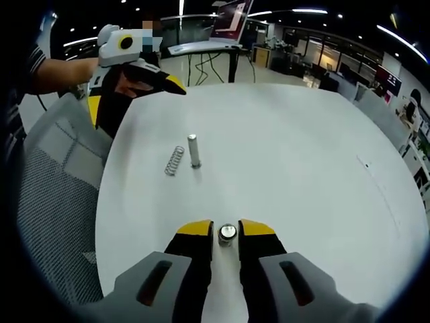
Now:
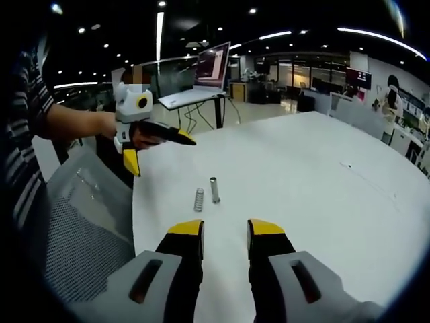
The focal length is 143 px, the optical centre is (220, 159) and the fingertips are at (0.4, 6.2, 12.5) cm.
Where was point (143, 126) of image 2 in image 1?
[128, 70]
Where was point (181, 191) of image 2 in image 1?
[158, 147]
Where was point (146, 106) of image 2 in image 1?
[130, 47]
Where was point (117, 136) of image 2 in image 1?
[90, 82]
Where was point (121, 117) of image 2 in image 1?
[101, 60]
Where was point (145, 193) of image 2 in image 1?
[122, 144]
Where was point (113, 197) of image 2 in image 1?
[92, 148]
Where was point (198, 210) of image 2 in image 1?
[171, 174]
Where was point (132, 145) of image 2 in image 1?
[101, 91]
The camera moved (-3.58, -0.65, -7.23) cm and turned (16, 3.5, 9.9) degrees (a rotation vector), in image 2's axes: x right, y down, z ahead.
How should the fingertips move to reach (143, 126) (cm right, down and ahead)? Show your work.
Same point in image 1: (128, 70)
Lens distortion: too large to triangulate
Depth ≈ 26.8 cm
Right of the camera ≈ -16.5 cm
Down from the camera ≈ -7.2 cm
From the fingertips = (right, down, depth) − fingertips = (-16.5, -7.2, 26.8) − (0.4, 6.2, 12.5) = (-16.9, -13.4, 14.3) cm
Is that point where the fingertips would close? no
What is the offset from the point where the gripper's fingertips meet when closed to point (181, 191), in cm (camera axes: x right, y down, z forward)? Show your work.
Same point in image 1: (158, 147)
Lens distortion: small
Corrected for the turn = (158, 147) rotated by (-16, -3.5, -9.9) degrees = (148, 200)
Shift in x = 148 − 181 = -33 px
Pixels from centre = 148 − 220 = -72 px
Depth = (focal length × move right − pixels from centre × move ahead) / shift = (143 × (-3.58) − (-72) × (-7.23)) / (-33) = (-511.94 − 520.56) / (-33) = -1032.5 / (-33) = 31.3 cm
Right of the camera ≈ -9.0 cm
Down from the camera ≈ 7.3 cm
From the fingertips = (right, down, depth) − fingertips = (-9.0, 7.3, 31.3) − (0.4, 6.2, 12.5) = (-9.4, 1.1, 18.8) cm
Is that point where the fingertips would close? no
